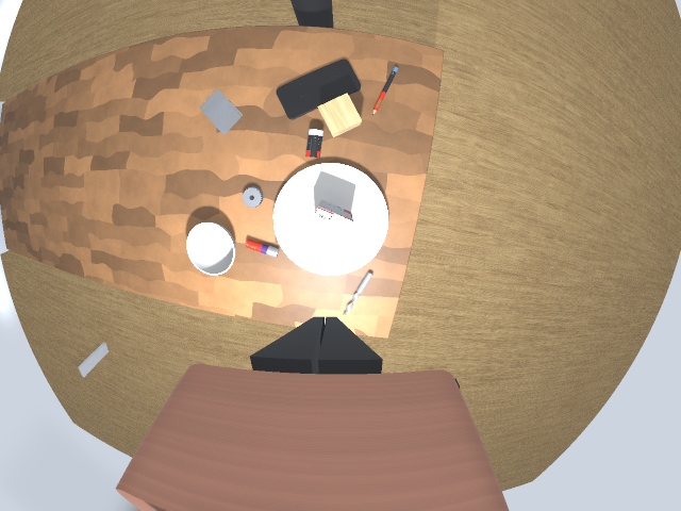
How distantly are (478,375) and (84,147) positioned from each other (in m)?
2.601

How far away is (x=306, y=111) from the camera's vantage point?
438mm

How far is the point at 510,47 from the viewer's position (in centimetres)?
109.3

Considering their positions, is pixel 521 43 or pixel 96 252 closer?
pixel 96 252

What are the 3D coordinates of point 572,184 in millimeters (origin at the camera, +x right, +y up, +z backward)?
(1613, 491, -1363)

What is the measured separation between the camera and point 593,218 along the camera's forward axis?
4.709 ft

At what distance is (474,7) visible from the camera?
3.339 feet

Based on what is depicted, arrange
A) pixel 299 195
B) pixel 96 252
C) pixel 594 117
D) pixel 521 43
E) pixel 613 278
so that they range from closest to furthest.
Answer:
1. pixel 299 195
2. pixel 96 252
3. pixel 521 43
4. pixel 594 117
5. pixel 613 278

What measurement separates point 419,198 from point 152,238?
1.929 feet

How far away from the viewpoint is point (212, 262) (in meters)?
0.527

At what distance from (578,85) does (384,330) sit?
2144 millimetres

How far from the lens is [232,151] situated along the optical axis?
1.534ft

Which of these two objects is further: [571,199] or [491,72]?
[571,199]

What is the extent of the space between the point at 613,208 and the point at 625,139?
608 millimetres

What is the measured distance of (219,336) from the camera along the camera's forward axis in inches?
68.51

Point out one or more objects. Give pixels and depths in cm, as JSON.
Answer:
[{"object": "bowl", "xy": [211, 248], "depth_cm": 52.7}, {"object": "plate", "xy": [341, 194], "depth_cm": 49.3}, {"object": "cube", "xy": [339, 115], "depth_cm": 40.1}, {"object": "battery", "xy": [314, 143], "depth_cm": 44.1}, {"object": "phone", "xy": [317, 88], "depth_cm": 42.4}, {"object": "gear", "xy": [249, 199], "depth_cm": 48.6}]

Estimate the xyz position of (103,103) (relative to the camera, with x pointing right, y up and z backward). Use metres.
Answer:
(-0.576, 0.369, -0.410)

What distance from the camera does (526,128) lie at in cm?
126.6
